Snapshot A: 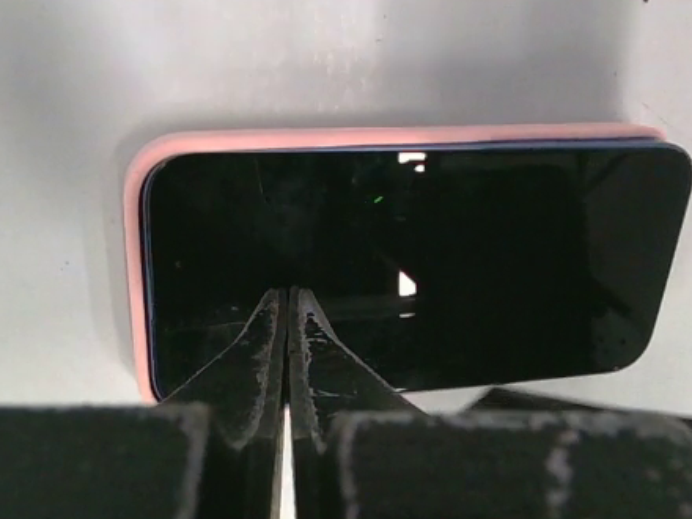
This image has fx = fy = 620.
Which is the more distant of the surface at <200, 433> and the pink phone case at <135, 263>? The pink phone case at <135, 263>
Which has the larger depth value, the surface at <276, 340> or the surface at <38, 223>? The surface at <38, 223>
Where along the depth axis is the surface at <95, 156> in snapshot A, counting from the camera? 13.6 cm
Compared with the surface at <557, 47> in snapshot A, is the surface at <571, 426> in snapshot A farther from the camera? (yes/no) No
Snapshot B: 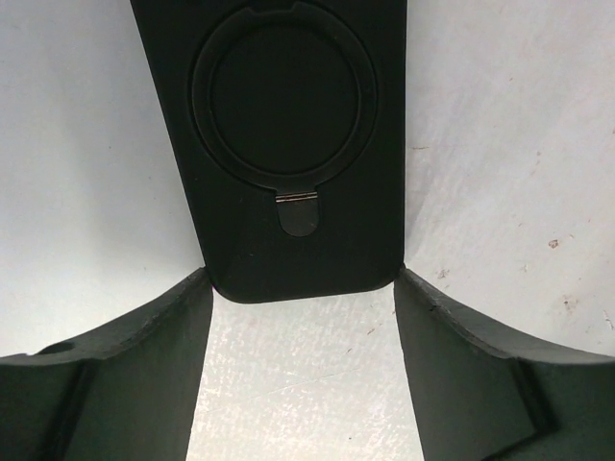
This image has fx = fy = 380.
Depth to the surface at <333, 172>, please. 12.4 cm
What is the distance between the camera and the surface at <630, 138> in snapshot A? 17.0 cm
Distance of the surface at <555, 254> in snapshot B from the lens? 15.5 cm
